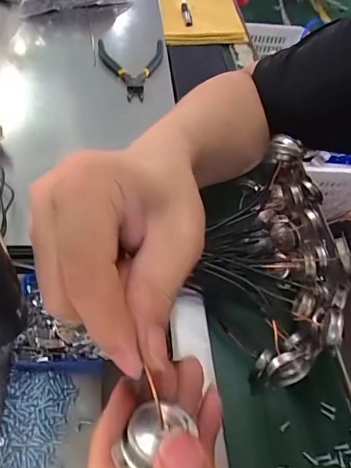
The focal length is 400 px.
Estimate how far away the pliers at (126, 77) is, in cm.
51.1
